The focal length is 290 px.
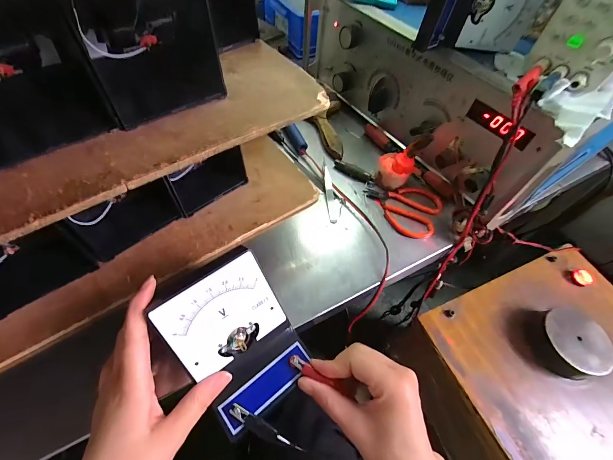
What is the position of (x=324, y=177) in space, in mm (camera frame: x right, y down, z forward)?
(27, -78, 428)

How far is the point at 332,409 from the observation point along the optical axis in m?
0.24

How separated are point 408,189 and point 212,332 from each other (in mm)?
331

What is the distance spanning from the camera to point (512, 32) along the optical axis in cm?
35.9

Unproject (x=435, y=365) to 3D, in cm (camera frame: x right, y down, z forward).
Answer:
(19.2, 20.1, 43.3)

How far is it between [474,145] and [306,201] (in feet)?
0.77

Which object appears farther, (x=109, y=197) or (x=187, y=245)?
(x=187, y=245)

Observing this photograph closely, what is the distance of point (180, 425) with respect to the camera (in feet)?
0.73

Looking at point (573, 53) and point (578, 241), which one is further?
point (578, 241)

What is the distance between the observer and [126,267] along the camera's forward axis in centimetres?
32.3

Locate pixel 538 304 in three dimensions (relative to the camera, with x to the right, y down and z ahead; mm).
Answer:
(371, 119, 464)

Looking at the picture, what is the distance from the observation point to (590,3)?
267 mm

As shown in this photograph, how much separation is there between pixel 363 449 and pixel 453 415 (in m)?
0.28

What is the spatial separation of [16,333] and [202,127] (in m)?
0.27

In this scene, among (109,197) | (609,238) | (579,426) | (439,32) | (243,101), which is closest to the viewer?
(109,197)

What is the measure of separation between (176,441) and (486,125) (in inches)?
17.89

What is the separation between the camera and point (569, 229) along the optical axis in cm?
124.5

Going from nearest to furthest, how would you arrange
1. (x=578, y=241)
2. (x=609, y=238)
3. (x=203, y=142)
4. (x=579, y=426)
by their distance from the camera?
(x=203, y=142) < (x=579, y=426) < (x=609, y=238) < (x=578, y=241)

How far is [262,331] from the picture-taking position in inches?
10.62

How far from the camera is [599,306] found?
470mm

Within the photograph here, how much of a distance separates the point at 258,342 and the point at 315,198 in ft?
0.69

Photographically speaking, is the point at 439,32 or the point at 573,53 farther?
the point at 439,32

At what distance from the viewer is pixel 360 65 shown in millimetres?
489
